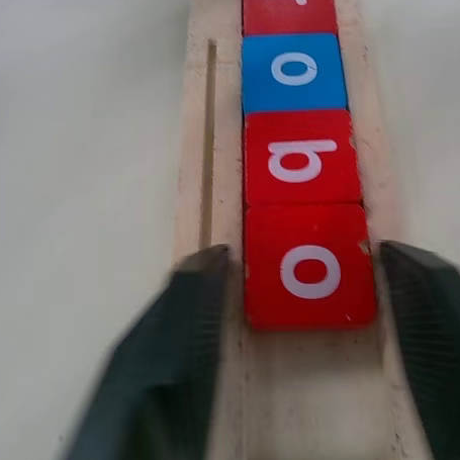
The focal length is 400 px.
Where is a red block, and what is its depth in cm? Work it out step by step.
Location: (308, 269)
Edges: (245, 269), (371, 265)
Apparent size = √((371 - 245)² + (269 - 265)²) = 126 px
Actual size ≈ 3.2 cm
Distance = focal length · actual size / apparent size = 400 · 3.2 / 126 = 10.2 cm
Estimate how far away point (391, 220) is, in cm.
10.4
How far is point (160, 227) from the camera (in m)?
0.120
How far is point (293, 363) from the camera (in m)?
0.100
